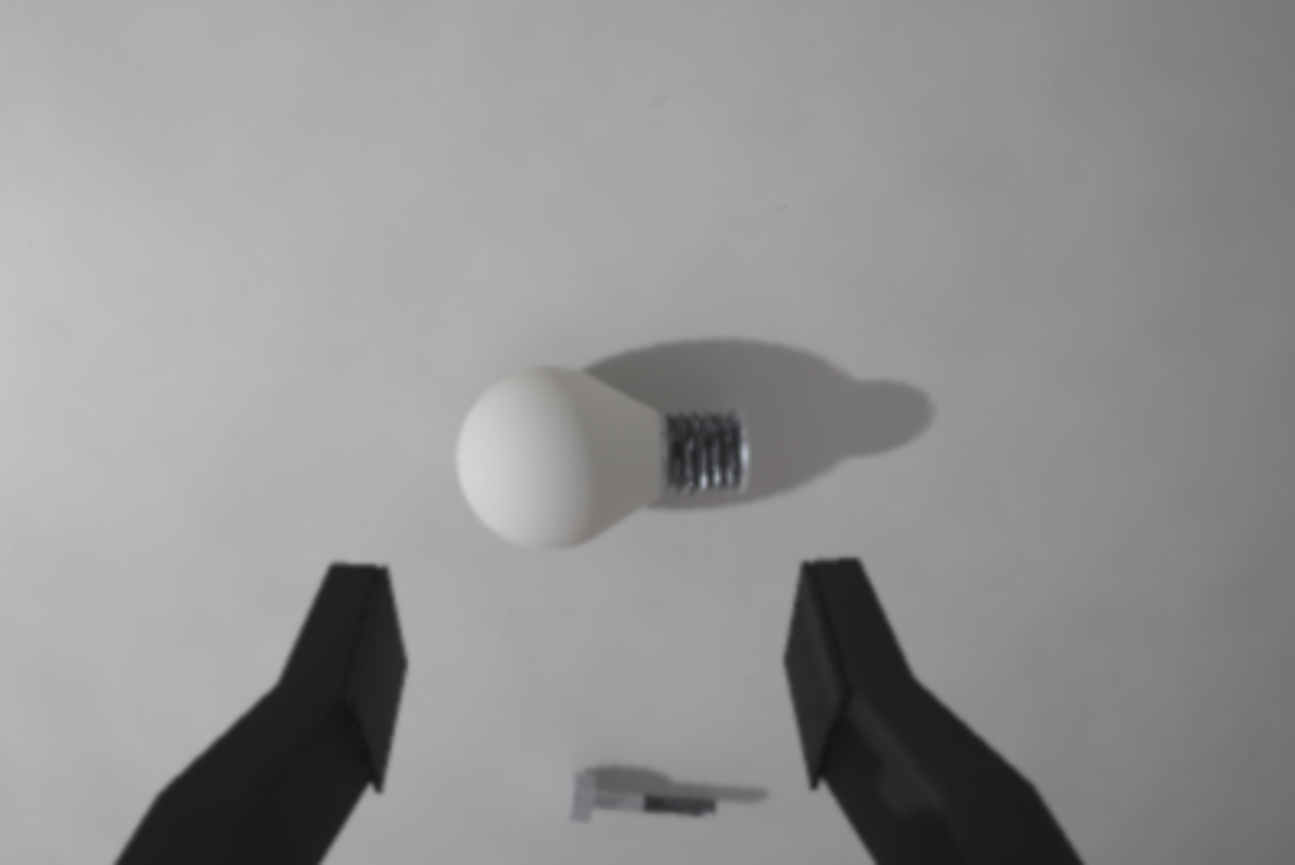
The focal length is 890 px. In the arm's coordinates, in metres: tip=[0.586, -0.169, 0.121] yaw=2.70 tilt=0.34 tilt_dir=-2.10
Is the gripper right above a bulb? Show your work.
Bulb: at (584, 455)
Where the gripper would land: (581, 441)
Offset right in the picture ≈ 0.000 m
Offset up in the picture ≈ -0.003 m
Picture right, in the arm's axes = (cos(yaw), sin(yaw)) = (cos(2.70), sin(2.70)) = (-0.904, 0.427)
Picture up, in the arm's axes = (-sin(yaw), cos(yaw)) = (-0.427, -0.904)
Move = offset right × picture right + offset up × picture up = 0.000 × (-0.904, 0.427) + (-0.003) × (-0.427, -0.904) = (0.001, 0.003) m
New position = tip + move = (0.586, -0.169) + (0.001, 0.003) = (0.587, -0.166) m
Length of the move = √(0.001² + 0.003²) = 0.003 m
Lined up (within 0.02 m)? 0.003 < 0.02, so yes
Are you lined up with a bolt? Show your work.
Bolt: at (629, 801)
Where the gripper would land: (581, 441)
Offset right in the picture ≈ 0.016 m
Offset up in the picture ≈ -0.152 m
Picture right, in the arm's axes = (cos(yaw), sin(yaw)) = (cos(2.70), sin(2.70)) = (-0.904, 0.427)
Picture up, in the arm's axes = (-sin(yaw), cos(yaw)) = (-0.427, -0.904)
Move = offset right × picture right + offset up × picture up = 0.016 × (-0.904, 0.427) + (-0.152) × (-0.427, -0.904) = (0.050, 0.144) m
New position = tip + move = (0.586, -0.169) + (0.050, 0.144) = (0.636, -0.025) m
Length of the move = √(0.050² + 0.144²) = 0.152 m
Lined up (within 0.02 m)? 0.152 ≥ 0.02, so no
